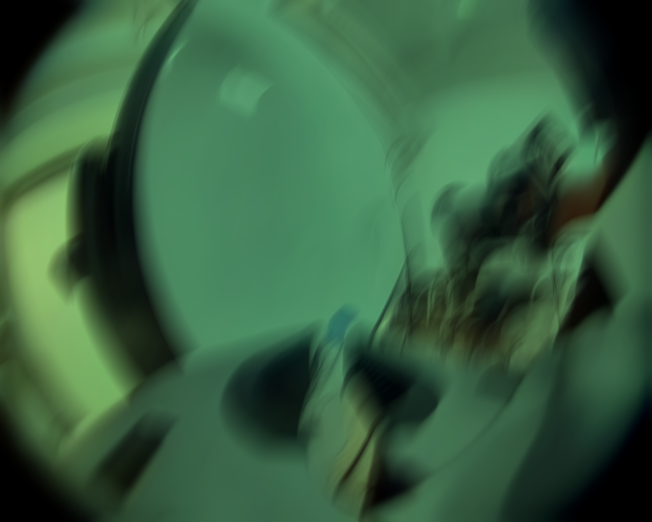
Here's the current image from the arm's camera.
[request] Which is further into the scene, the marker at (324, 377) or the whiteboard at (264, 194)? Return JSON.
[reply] {"estimate": "whiteboard"}
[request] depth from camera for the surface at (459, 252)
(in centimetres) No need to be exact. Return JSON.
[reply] {"estimate_cm": 90}
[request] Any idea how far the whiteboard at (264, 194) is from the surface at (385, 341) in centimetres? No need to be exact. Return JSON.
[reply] {"estimate_cm": 15}
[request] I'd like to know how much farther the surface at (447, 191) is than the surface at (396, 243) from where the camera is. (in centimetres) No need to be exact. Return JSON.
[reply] {"estimate_cm": 92}
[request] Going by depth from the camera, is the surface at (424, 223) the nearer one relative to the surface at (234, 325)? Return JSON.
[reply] {"estimate": false}
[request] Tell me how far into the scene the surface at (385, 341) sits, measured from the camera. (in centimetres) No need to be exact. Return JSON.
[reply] {"estimate_cm": 9}
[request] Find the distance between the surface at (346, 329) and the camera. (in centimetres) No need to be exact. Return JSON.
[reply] {"estimate_cm": 10}
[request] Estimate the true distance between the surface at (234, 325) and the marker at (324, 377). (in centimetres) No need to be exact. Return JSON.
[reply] {"estimate_cm": 8}
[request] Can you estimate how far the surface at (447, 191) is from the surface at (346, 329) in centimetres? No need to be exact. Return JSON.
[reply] {"estimate_cm": 221}
